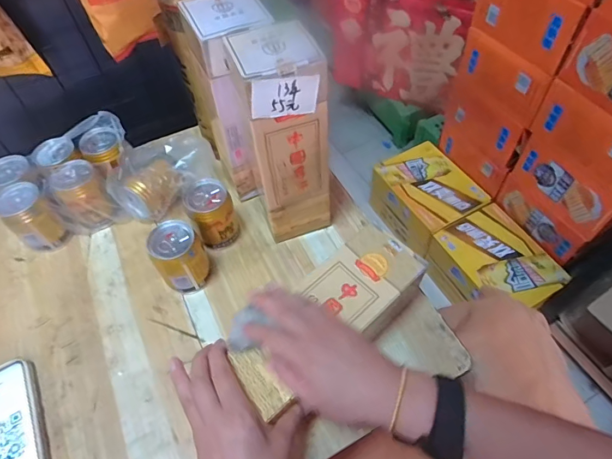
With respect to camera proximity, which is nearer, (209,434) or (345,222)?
(209,434)

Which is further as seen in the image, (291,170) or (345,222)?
(345,222)

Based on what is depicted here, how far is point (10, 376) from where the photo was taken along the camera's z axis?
522 millimetres

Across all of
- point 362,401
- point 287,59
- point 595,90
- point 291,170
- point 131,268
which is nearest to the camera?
point 362,401

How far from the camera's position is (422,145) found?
119.2 cm

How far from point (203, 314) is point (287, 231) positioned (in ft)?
0.528

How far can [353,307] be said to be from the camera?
464 mm

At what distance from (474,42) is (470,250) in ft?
1.617

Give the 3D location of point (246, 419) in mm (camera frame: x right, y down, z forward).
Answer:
(-52, 168, 374)

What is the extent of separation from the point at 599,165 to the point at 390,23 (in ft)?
2.372

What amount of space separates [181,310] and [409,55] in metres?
1.068

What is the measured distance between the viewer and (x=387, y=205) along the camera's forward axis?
1201mm

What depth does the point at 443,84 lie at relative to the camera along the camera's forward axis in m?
1.248

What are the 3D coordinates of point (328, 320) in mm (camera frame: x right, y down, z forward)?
(23, 91, 419)

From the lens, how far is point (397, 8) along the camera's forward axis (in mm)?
1166

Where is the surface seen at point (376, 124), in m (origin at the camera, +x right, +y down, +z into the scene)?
(0.263, -0.392, 1.525)

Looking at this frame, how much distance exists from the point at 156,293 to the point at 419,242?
752 mm

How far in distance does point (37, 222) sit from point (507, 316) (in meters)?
0.687

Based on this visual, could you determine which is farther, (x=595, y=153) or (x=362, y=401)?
(x=595, y=153)

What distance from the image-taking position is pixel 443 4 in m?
1.107

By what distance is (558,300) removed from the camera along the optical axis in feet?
3.385

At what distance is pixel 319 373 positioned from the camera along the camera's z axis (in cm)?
38.2

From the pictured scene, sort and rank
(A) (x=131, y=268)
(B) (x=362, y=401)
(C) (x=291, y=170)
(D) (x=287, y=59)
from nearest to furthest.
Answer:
1. (B) (x=362, y=401)
2. (D) (x=287, y=59)
3. (C) (x=291, y=170)
4. (A) (x=131, y=268)
